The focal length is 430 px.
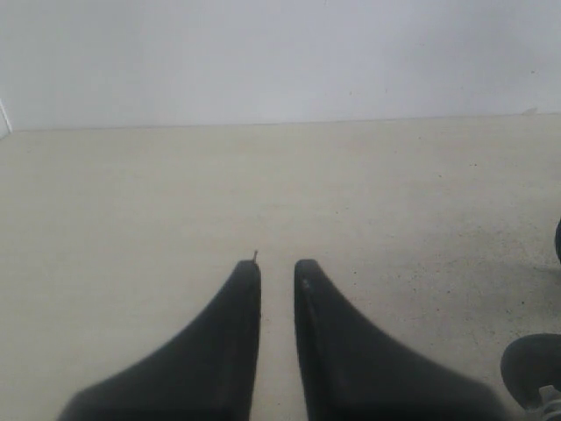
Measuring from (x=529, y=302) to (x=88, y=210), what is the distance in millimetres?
406

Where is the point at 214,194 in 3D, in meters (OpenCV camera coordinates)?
(-0.070, 0.004, 0.468)

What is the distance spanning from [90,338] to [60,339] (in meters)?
0.021

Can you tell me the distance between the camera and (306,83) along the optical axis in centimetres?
59.0

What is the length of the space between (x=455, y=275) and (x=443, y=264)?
0.015 meters

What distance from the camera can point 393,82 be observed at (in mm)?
594

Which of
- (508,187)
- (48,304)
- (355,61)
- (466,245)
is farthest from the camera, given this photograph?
(355,61)

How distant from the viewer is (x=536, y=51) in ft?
1.892

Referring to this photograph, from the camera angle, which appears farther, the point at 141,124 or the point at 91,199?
the point at 141,124

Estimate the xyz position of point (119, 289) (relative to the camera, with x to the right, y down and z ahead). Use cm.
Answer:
(-12.8, 8.0, 35.1)

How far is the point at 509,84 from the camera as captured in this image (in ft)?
1.977

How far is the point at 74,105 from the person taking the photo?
591 mm

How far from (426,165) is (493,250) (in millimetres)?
157

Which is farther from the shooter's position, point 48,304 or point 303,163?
point 303,163

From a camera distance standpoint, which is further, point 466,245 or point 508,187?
point 508,187

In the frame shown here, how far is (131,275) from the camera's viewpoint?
0.364 m

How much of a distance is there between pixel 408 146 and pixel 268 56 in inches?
8.51

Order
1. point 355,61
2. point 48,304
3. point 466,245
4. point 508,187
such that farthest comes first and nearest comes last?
point 355,61, point 508,187, point 466,245, point 48,304

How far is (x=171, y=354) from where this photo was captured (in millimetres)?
75

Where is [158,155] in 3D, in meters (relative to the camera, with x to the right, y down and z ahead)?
(-0.151, -0.044, 0.540)

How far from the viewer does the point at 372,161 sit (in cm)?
53.0

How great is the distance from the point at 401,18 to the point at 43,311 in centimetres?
50.1

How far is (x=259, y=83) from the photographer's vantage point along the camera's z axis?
58.7 centimetres
